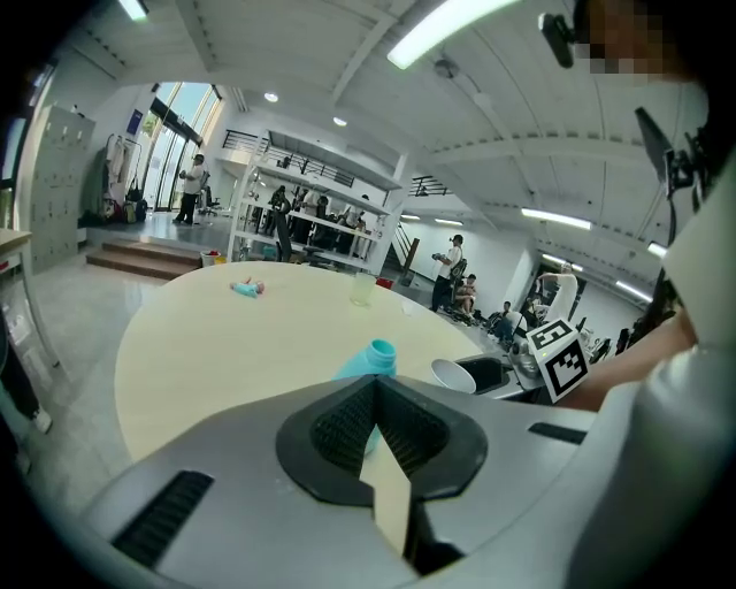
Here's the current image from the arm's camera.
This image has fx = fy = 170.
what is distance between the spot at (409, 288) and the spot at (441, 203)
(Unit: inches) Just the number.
113.6

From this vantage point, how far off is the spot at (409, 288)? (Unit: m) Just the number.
3.889

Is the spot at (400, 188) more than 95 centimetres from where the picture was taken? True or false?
True.

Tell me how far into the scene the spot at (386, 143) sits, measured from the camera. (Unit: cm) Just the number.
220.4

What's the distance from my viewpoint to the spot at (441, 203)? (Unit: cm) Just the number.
458.0

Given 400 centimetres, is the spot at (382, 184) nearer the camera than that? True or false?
True.

